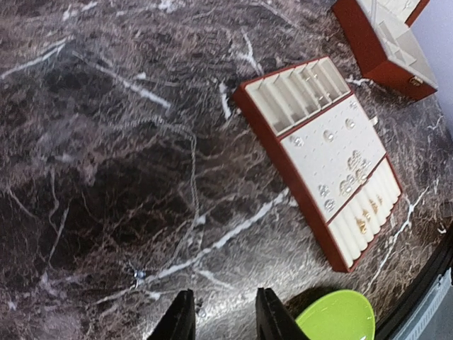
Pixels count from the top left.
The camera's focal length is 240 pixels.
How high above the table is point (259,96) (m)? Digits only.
0.021

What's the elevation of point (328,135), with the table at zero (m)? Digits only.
0.025

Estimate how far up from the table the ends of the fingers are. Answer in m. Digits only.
0.096

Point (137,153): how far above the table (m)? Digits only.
0.000

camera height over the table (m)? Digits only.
0.192

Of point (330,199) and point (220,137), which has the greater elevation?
point (330,199)

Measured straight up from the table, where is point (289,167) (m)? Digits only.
0.018

